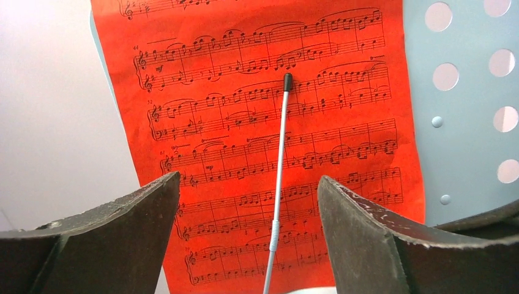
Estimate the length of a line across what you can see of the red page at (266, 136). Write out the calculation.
Physical size ≈ 21.3 cm
Edge pixels: (131, 152), (412, 120)
Size in the image = √((412 − 131)² + (152 − 120)²) = 283 px
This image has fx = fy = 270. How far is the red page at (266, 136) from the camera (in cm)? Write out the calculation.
Distance = focal length × physical size / size in the image = 270 × 21.3 / 283 = 20.3 cm
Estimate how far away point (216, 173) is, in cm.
20.2
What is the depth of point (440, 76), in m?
0.190
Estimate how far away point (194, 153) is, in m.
0.200
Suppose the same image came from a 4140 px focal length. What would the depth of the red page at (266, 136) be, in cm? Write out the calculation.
Distance = focal length × physical size / size in the image = 4140 × 21.3 / 283 = 311.6 cm
